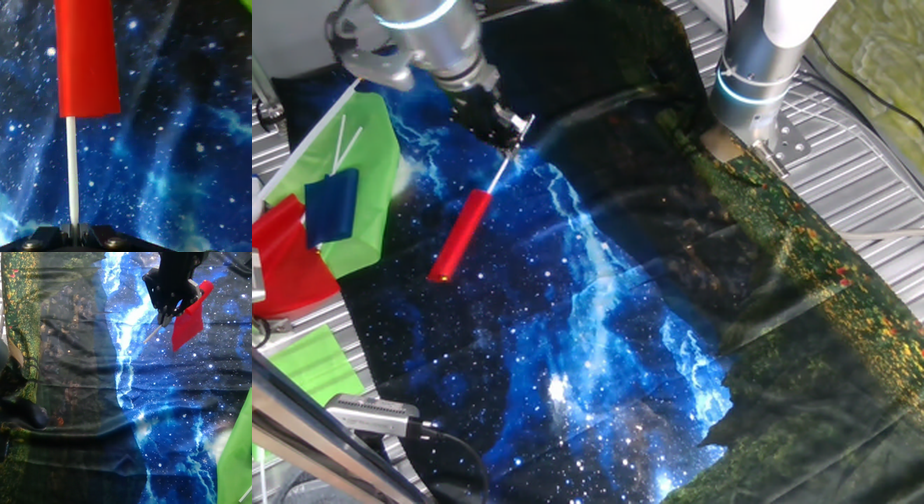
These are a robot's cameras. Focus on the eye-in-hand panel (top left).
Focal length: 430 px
(1) Work out how far the point at (40, 23) is from the camera's viewpoint. A rough figure will do. Spell it out.
Solution: Four hundred twenty-five millimetres
(2) how about the point at (44, 176), is it farther than 190 millimetres from the camera
True or false?
Solution: True
(3) Please compute the straight-line distance between the point at (188, 224) and the point at (210, 235). A rough figure will do. Spell it out.
Solution: Twenty-five millimetres
